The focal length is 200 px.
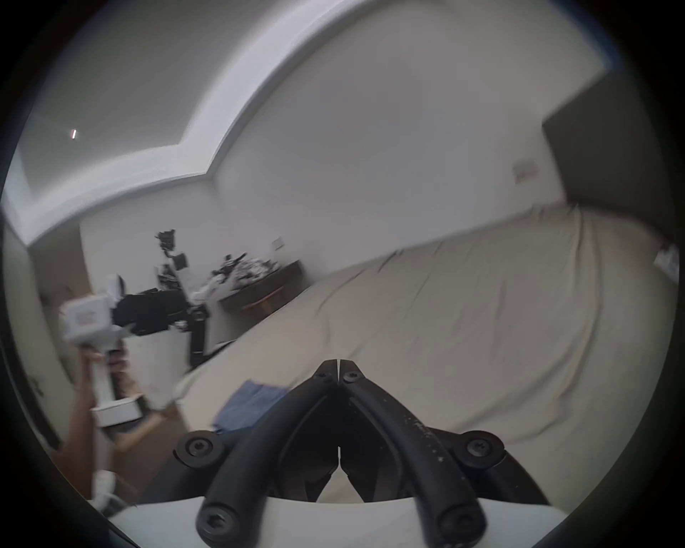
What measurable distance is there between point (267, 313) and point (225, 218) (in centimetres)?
161.0

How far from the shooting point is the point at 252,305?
1.587 meters

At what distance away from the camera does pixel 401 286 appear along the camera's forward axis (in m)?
0.859

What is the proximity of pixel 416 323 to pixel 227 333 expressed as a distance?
2289mm

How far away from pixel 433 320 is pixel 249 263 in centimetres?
182.4

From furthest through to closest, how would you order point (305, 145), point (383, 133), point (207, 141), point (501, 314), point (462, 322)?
point (207, 141) → point (305, 145) → point (383, 133) → point (462, 322) → point (501, 314)

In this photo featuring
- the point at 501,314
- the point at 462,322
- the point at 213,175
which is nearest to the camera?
the point at 501,314

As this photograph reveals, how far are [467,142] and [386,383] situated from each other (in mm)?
1339

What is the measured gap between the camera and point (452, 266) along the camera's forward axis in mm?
804

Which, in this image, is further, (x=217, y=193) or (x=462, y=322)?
(x=217, y=193)

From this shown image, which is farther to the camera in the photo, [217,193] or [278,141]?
[217,193]

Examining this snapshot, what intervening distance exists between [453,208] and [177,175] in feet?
9.842

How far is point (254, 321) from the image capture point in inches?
71.32

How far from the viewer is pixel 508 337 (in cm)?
31.6

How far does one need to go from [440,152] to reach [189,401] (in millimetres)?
1816

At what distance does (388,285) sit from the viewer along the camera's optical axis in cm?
93.8

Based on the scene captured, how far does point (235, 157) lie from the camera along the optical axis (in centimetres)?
187.9

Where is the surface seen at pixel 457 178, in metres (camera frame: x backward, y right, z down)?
(-1.040, 0.717, -0.598)

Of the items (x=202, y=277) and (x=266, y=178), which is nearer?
(x=266, y=178)

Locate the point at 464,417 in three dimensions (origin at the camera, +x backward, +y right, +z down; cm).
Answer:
(-22.2, 18.6, 21.8)

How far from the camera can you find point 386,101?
1019 millimetres

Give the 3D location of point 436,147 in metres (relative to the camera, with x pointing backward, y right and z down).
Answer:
(-1.022, 0.586, -0.799)

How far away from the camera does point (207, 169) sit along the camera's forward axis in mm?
2043
